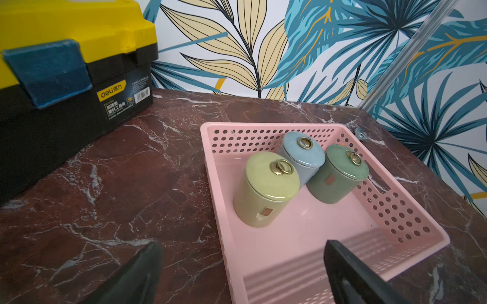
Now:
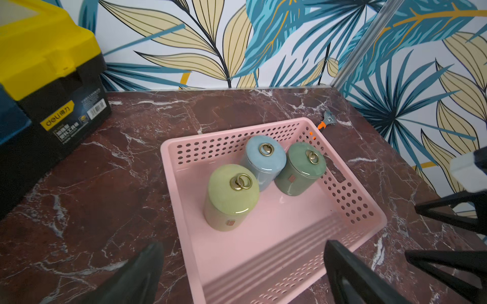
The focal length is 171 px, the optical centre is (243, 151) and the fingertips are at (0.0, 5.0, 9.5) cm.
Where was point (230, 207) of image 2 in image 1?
[270, 191]
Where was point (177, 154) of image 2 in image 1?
[213, 140]
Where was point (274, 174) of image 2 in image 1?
[312, 170]
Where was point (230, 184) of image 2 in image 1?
[270, 168]
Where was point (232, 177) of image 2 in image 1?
[272, 162]
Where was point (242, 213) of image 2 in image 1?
[280, 203]
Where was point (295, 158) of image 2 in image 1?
[334, 158]
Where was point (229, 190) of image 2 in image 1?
[269, 173]
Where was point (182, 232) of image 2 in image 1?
[220, 211]
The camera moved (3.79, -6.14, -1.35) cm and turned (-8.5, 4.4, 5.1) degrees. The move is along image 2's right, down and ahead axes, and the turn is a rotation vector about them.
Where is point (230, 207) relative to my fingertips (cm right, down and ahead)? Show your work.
Match in image 1: (270, 191)
Lens distortion: small
Corrected for the turn = (270, 191) rotated by (8.5, -4.4, -5.1) degrees = (258, 163)
Disparity in y = 163 − 207 = -44 px
Pixels from centre = 163 − 151 = 12 px
Depth = (focal length × move down − pixels from centre × move ahead) / disparity = (171 × (-6.14) − 12 × (-1.35)) / (-44) = (-1049.94 − (-16.2)) / (-44) = -1033.74 / (-44) = 23.5 cm
Right of the camera ≈ -1.7 cm
Down from the camera ≈ 7.3 cm
Offset = (right, down, depth) − fingertips = (-1.7, 7.3, 23.5) − (0.0, 5.0, 9.5) = (-1.7, 2.3, 14.0) cm
If I closed now, would that point be between the fingertips? no
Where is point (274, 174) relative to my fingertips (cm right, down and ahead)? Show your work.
Match in image 1: (312, 170)
Lens distortion: small
Corrected for the turn = (312, 170) rotated by (8.5, -4.4, -5.1) degrees = (297, 139)
Disparity in y = 139 − 174 = -35 px
Pixels from centre = 139 − 151 = -12 px
Depth = (focal length × move down − pixels from centre × move ahead) / disparity = (171 × (-6.14) − (-12) × (-1.35)) / (-35) = (-1049.94 − 16.2) / (-35) = -1066.14 / (-35) = 30.5 cm
Right of the camera = (x − centre x) × depth / focal length = (274 − 243) × 30.5 / 171 = 5.5 cm
Down from the camera = (y − centre y) × depth / focal length = (174 − 151) × 30.5 / 171 = 4.1 cm
Offset = (right, down, depth) − fingertips = (5.5, 4.1, 30.5) − (0.0, 5.0, 9.5) = (5.5, -0.9, 21.0) cm
If I closed now, would that point be between the fingertips? no
